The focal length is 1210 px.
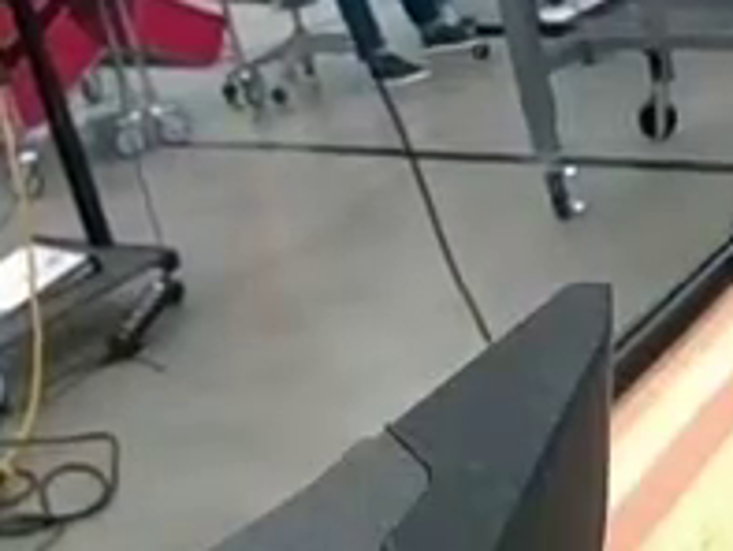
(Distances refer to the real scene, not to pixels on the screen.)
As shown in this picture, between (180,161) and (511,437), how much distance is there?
434.9cm

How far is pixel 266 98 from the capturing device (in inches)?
191.57

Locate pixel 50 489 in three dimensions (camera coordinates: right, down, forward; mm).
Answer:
(-568, 391, 2514)

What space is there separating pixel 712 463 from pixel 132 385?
229.0 cm

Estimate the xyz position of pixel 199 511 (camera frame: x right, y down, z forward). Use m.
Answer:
(-0.275, 0.407, 2.296)

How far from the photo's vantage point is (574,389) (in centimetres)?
8.1

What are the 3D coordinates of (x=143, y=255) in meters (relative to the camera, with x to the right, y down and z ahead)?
(-0.528, -0.060, 3.188)

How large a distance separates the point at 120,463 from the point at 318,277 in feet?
2.592

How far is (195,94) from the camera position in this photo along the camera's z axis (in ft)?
16.935

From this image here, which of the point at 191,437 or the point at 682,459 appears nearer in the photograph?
the point at 682,459

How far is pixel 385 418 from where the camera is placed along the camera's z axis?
2415mm

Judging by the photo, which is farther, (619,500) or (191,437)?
(191,437)

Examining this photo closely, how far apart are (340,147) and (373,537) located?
412.0 cm

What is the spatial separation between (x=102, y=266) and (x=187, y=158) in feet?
4.303

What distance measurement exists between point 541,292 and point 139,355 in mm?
931

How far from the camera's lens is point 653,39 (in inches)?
125.71

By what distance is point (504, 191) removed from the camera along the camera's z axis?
337.3 centimetres

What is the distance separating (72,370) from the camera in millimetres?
2988

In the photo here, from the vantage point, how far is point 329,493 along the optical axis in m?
0.069

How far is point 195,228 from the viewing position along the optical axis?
3.704 m
